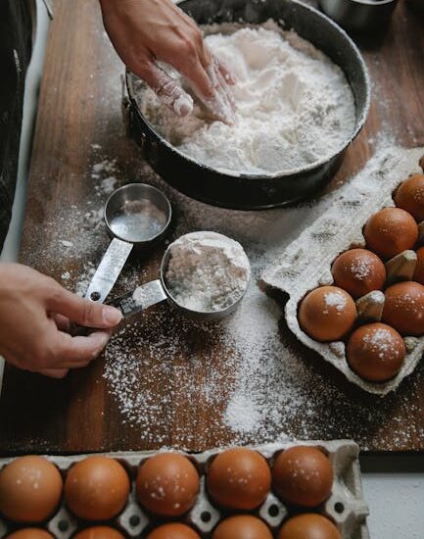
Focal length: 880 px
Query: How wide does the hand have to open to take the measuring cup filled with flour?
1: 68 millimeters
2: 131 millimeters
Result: 1
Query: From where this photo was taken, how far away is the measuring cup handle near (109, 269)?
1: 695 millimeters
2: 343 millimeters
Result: 1
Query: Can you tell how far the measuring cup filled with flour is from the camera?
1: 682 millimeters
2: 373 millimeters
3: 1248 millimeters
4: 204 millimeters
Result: 1
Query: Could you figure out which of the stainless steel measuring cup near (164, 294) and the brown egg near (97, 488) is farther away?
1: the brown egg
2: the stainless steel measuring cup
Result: 2
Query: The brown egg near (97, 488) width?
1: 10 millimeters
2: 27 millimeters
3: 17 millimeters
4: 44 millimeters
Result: 4
